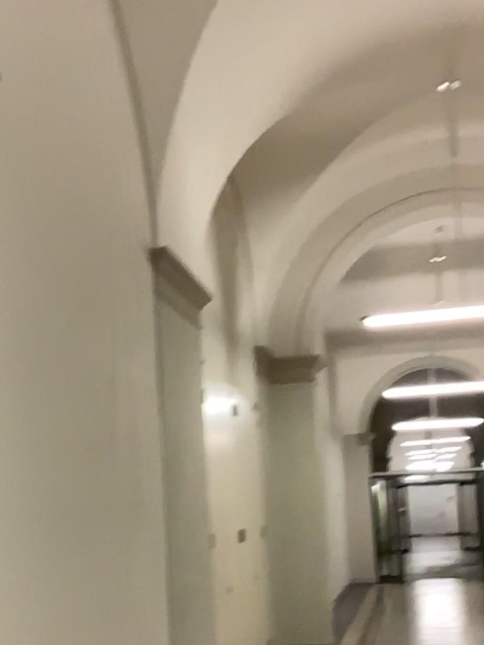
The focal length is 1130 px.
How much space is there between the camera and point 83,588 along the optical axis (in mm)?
4302

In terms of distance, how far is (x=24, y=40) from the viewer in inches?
174

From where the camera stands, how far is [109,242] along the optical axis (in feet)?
15.4

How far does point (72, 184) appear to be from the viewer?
186 inches

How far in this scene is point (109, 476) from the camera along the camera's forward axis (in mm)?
4450
